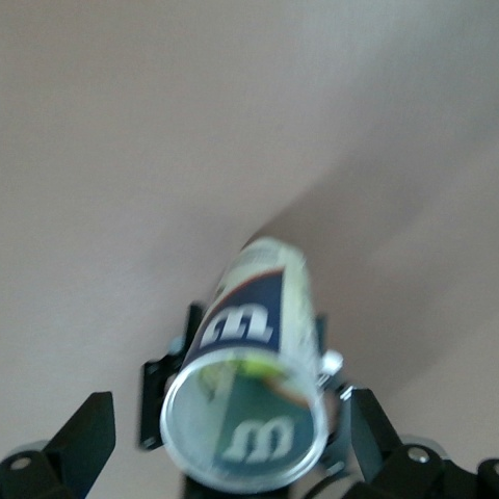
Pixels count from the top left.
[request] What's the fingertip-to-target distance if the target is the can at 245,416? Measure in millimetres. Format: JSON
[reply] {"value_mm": 38}
